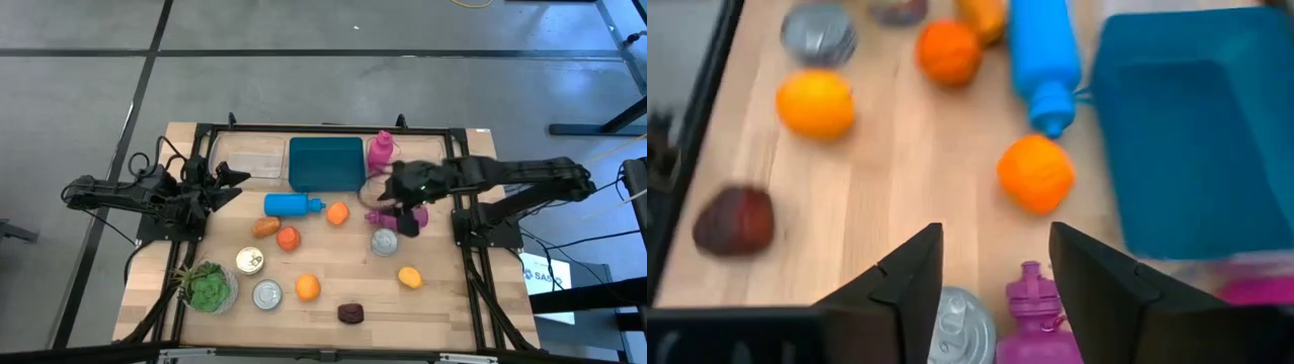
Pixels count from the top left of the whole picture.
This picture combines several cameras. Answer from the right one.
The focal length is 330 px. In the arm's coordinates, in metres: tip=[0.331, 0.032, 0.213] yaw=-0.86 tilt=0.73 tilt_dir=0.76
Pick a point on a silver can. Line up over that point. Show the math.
Silver can: pixel (960, 326)
Where the gripper would land: (990, 281)
Gap right in the picture ~ -0.028 m
Gap up in the picture ~ -0.038 m
Picture right, in the arm's axes = (cos(yaw), sin(yaw)) = (cos(-0.86), sin(-0.86)) = (0.652, -0.758)
Picture up, in the arm's axes = (-sin(yaw), cos(yaw)) = (0.758, 0.652)
Move = gap right * picture right + gap up * picture up = -0.028 * (0.652, -0.758) + (-0.038) * (0.758, 0.652) = (-0.047, -0.004) m
Target = tip + move = (0.331, 0.032) + (-0.047, -0.004) = (0.284, 0.028) m
Distance to move = sqrt((-0.047)**2 + (-0.004)**2) = 0.047 m
Lined up before the move (within 0.02 m)? 0.047 >= 0.02, so no
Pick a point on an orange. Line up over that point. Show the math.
Orange: pixel (1035, 173)
Where the gripper would land: (990, 281)
Gap right in the picture ~ 0.040 m
Gap up in the picture ~ 0.087 m
Picture right, in the arm's axes = (cos(yaw), sin(yaw)) = (cos(-0.86), sin(-0.86)) = (0.652, -0.758)
Picture up, in the arm's axes = (-sin(yaw), cos(yaw)) = (0.758, 0.652)
Move = gap right * picture right + gap up * picture up = 0.040 * (0.652, -0.758) + 0.087 * (0.758, 0.652) = (0.092, 0.026) m
Target = tip + move = (0.331, 0.032) + (0.092, 0.026) = (0.423, 0.058) m
Distance to move = sqrt(0.092**2 + 0.026**2) = 0.096 m
Lined up before the move (within 0.02 m)? 0.096 >= 0.02, so no
